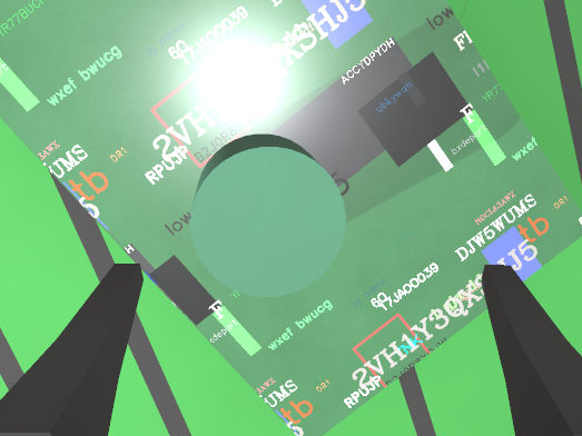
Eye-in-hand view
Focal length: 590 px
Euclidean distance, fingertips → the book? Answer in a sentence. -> Distance from the claw tips to the book is estimated at 4.8 in.
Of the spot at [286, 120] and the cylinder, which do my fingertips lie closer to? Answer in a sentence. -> Relative to the fingertips, the closer of the spot at [286, 120] and the cylinder is the cylinder.
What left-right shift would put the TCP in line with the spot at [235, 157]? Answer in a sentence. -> The lateral offset of the spot at [235, 157] from the gripper fingertips is 1.0 in to the left.
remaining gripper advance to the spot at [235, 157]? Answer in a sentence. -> Ignoring sideways offset, the spot at [235, 157] is ahead of the fingertips along the approach axis by 2.7 in.
